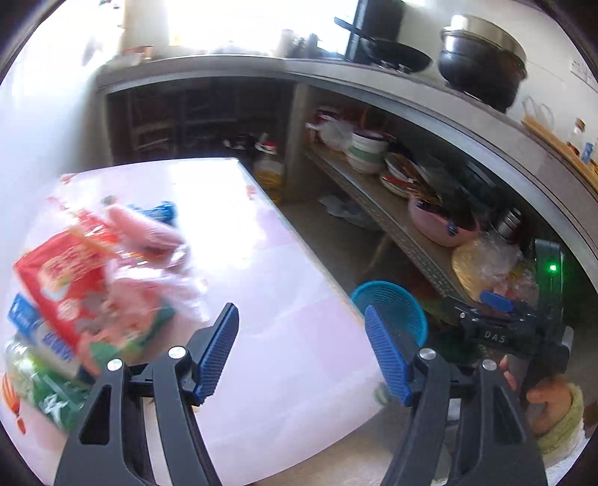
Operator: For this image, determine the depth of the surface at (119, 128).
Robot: 0.879 meters
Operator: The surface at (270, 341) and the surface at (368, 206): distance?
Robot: 0.629 meters
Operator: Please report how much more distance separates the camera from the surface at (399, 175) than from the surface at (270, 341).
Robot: 0.495 meters
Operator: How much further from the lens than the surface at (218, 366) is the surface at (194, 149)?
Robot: 1.231 meters
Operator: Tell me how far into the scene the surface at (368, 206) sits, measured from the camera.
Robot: 0.744 meters
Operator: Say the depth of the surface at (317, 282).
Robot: 0.296 meters
